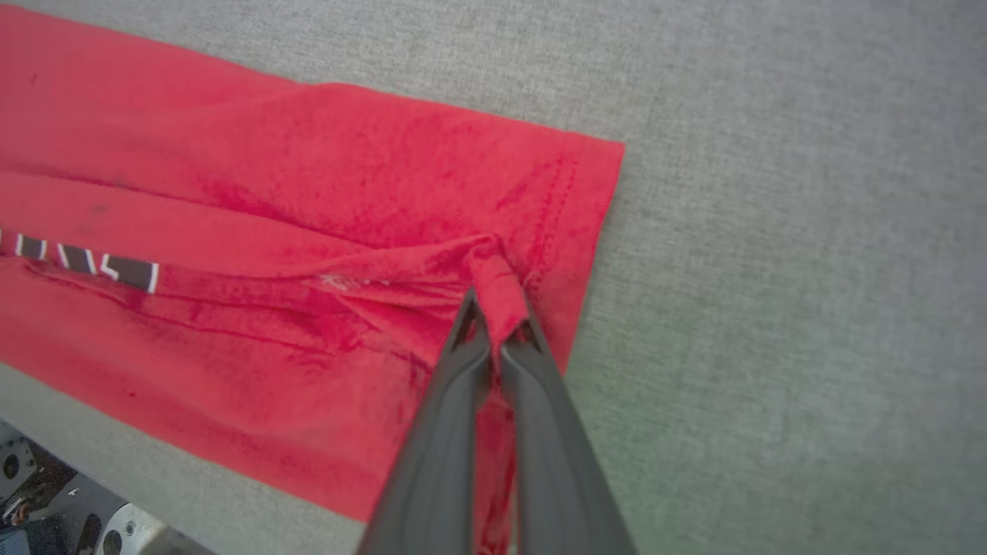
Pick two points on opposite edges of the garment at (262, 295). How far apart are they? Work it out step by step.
True size ≈ 13.1 cm
Endpoints: (225, 465), (310, 85)
Size in the image = √((310 − 225)² + (465 − 85)²) = 389 px
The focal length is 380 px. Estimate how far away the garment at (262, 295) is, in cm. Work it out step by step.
Depth = focal length × true size ÷ size in the image = 380 × 13.1 ÷ 389 = 12.8 cm
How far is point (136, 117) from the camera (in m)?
0.138
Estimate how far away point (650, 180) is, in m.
0.116
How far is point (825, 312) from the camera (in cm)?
10.4
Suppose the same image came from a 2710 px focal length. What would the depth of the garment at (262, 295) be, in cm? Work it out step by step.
Depth = focal length × true size ÷ size in the image = 2710 × 13.1 ÷ 389 = 91.3 cm
